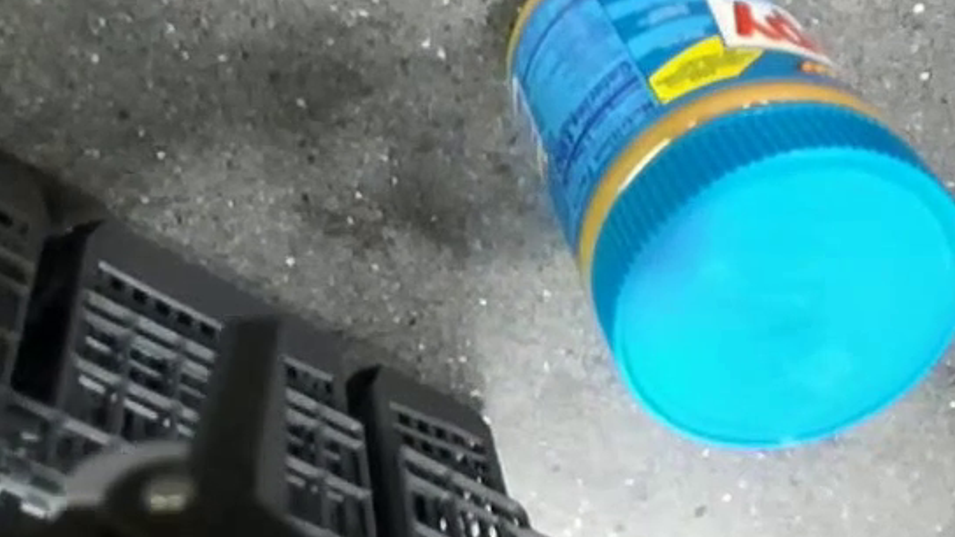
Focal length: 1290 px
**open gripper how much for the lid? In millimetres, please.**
69 mm.

